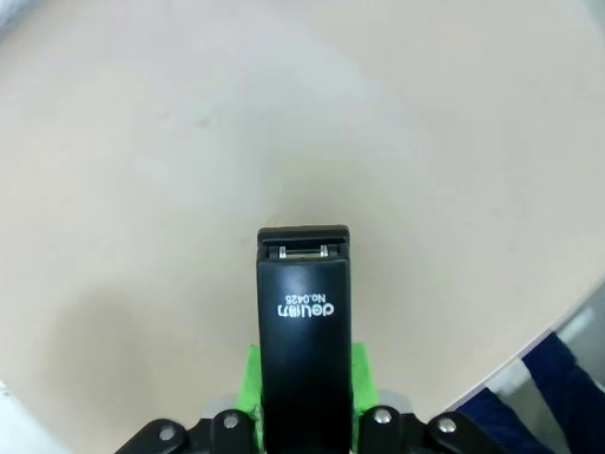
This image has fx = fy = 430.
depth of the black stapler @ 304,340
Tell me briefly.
That's 123 millimeters.
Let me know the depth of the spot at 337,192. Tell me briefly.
Estimated at 277 millimeters.
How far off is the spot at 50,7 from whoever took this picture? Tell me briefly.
Close to 228 millimeters.
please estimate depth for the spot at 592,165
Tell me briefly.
288 millimeters.
